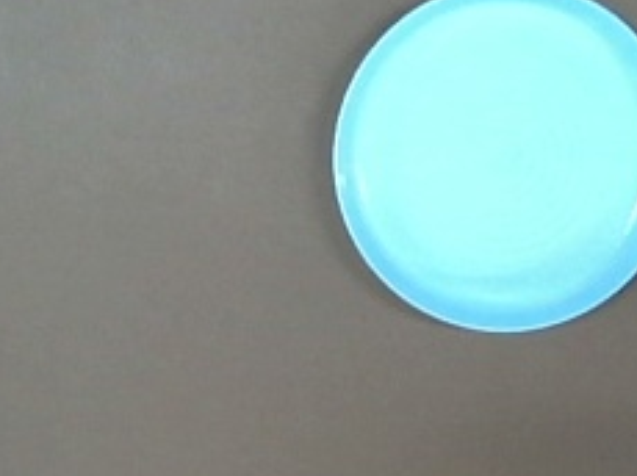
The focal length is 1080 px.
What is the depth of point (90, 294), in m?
0.608
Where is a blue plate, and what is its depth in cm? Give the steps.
Location: (508, 145)
Edge pixels: (383, 280), (632, 32)
Size in pixels = sqrt((632 - 383)^2 + (280 - 32)^2) = 351 px
Actual size: about 18.7 cm
Depth = focal length * actual size / size in pixels = 1080 * 18.7 / 351 = 57.5 cm
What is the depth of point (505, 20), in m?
0.570
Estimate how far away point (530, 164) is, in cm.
58.6
